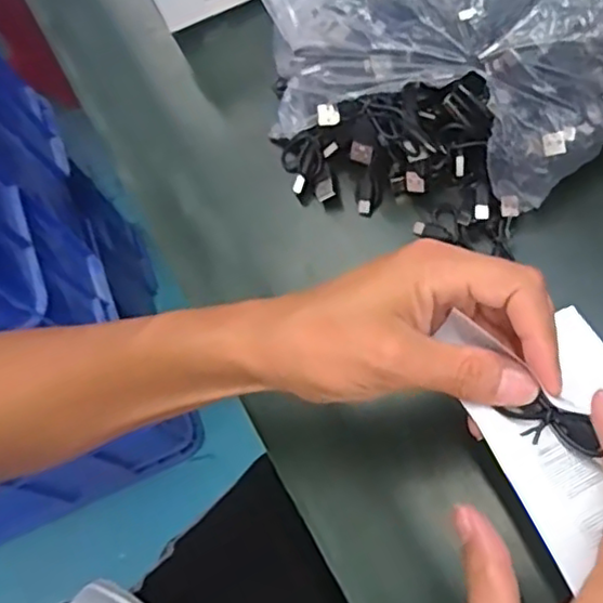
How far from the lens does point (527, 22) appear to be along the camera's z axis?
0.35m

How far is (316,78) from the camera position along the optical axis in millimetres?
412

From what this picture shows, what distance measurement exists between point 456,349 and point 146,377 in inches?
5.40

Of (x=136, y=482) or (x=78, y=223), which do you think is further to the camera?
(x=136, y=482)

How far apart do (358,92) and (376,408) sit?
8.29 inches

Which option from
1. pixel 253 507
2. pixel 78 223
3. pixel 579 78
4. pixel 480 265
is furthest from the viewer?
pixel 78 223

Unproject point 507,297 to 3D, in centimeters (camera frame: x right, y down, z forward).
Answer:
(7.7, -0.2, 25.1)

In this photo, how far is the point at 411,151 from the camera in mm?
395

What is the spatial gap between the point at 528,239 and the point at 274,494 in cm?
30.5

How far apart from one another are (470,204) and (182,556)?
1.179 ft

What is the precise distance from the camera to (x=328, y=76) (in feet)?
1.33

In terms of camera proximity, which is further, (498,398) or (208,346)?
(208,346)

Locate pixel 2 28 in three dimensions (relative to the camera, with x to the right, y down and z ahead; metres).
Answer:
(-0.525, -0.499, 1.386)

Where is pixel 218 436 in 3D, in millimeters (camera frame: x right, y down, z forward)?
(-128, 225, 1235)

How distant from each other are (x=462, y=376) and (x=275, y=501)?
0.36 meters

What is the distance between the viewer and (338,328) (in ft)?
0.90

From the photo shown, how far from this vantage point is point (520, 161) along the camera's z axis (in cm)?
37.3

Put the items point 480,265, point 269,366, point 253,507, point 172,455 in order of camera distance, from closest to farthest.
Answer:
point 480,265 < point 269,366 < point 253,507 < point 172,455

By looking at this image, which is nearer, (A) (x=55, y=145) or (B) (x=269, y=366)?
(B) (x=269, y=366)

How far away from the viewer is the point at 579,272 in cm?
41.1

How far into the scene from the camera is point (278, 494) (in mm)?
590

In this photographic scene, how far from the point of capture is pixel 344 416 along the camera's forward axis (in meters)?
0.47

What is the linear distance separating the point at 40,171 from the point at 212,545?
575 mm
